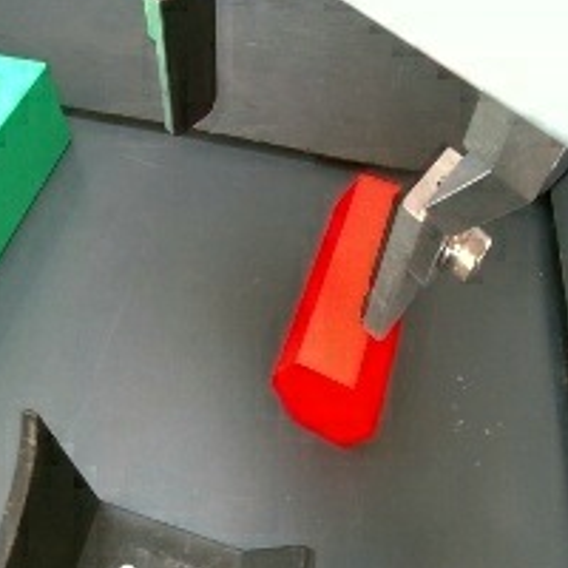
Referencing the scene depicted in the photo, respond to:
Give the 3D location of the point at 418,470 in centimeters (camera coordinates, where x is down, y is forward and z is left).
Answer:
(6.7, 22.0, -6.5)

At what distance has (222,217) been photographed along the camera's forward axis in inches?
11.74

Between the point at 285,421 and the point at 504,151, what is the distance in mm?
161

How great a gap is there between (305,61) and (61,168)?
18.9 cm

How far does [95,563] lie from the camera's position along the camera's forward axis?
188 millimetres

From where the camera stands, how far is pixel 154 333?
254 millimetres

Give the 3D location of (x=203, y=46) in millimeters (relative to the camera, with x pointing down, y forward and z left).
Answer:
(-63, 155, 29)

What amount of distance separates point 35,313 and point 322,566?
7.73 inches

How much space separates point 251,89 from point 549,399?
0.23 metres

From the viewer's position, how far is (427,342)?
0.25 meters

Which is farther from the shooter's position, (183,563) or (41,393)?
(41,393)

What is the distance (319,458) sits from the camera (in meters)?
0.22

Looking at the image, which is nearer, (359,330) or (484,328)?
(359,330)

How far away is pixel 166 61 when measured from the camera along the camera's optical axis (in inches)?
5.78

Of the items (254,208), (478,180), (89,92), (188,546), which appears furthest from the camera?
(89,92)

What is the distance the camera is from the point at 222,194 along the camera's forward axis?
12.12 inches

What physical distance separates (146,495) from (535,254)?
0.25 m

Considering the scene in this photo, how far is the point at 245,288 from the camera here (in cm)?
27.0

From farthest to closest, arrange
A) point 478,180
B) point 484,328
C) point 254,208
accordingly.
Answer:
point 254,208 > point 484,328 > point 478,180

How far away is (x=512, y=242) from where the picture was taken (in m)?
0.29

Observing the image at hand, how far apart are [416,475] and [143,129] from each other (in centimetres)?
26.6

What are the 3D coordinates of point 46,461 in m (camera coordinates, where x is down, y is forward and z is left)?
(0.049, 0.156, 0.087)

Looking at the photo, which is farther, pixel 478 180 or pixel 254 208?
pixel 254 208
